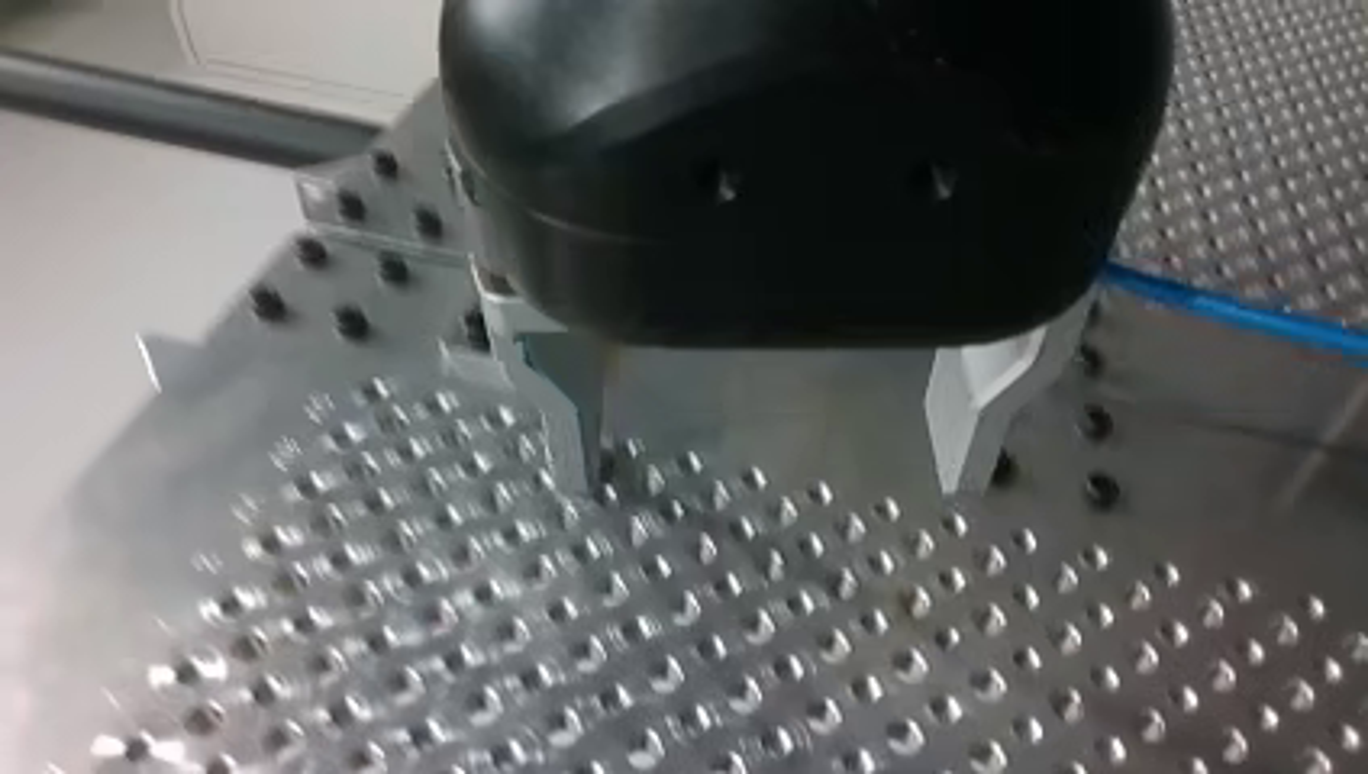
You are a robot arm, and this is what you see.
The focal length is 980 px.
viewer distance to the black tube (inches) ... 18
